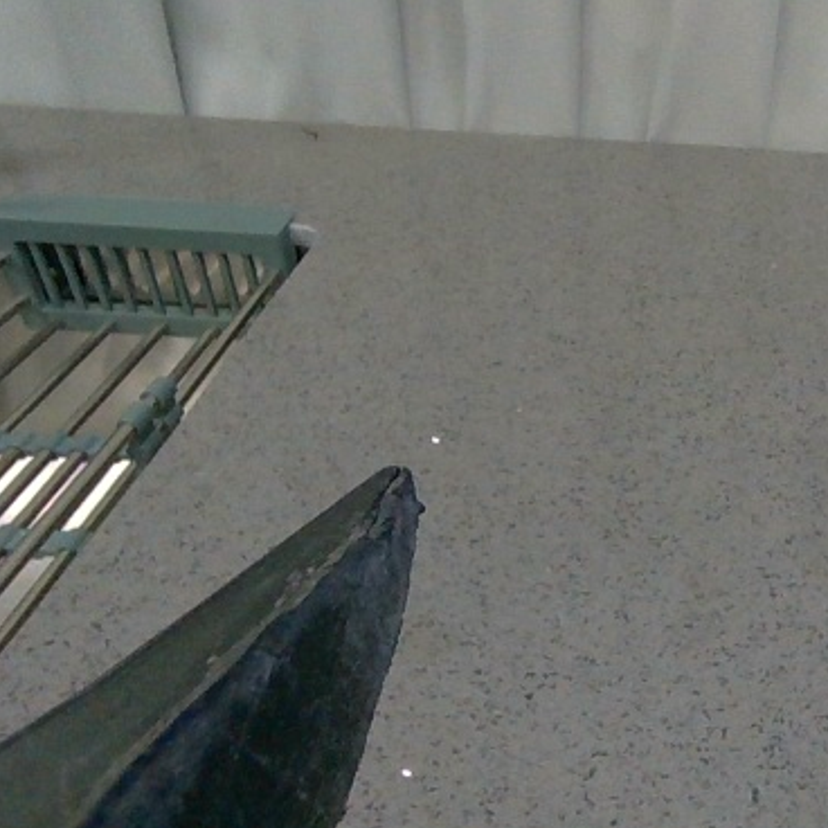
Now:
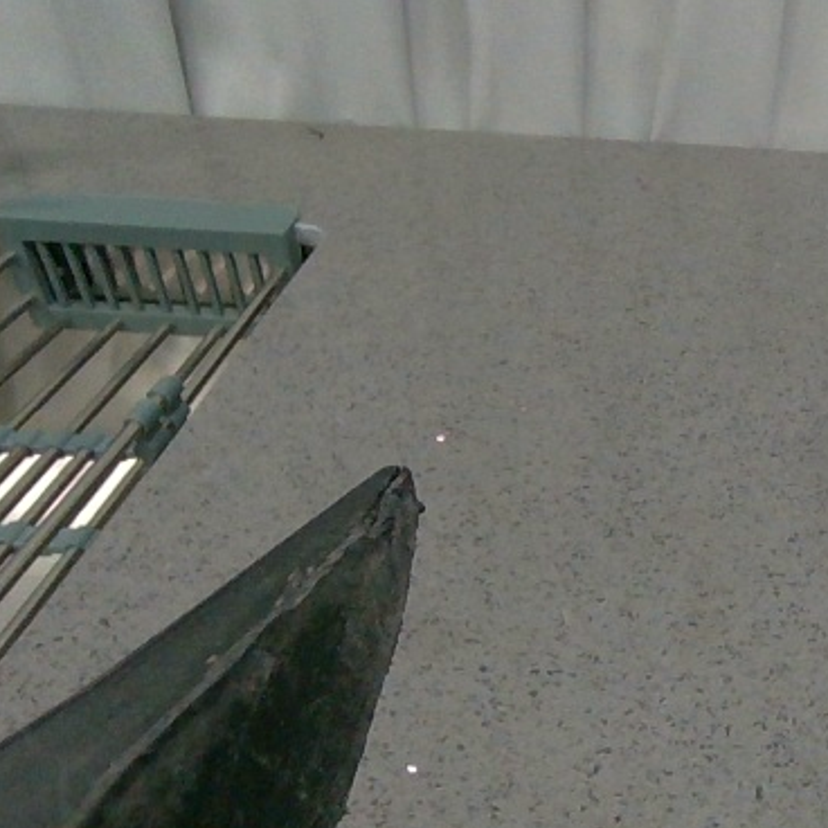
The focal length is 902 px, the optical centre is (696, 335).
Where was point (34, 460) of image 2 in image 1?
[27, 462]
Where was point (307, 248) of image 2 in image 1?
[301, 249]
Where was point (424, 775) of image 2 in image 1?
[418, 778]
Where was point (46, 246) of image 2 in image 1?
[39, 247]
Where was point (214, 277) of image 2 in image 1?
[208, 278]
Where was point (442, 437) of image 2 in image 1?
[437, 439]
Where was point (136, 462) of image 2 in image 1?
[129, 464]
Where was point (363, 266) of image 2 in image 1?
[358, 267]
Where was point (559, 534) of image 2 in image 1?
[554, 536]
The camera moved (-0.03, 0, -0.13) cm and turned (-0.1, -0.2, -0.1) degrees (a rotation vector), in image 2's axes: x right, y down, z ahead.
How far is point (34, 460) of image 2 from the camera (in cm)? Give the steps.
Match in image 1: (27, 462)
Lens distortion: too large to triangulate
Depth ≈ 48.5 cm
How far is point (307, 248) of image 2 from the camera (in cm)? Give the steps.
Match in image 1: (301, 249)
Lens distortion: small
Corrected for the turn = (301, 249) rotated by (0.1, 0.2, 0.1) degrees = (305, 247)
Disparity in x = 305 − 307 = -2 px, too small to triangulate
Depth ≈ 60.0 cm
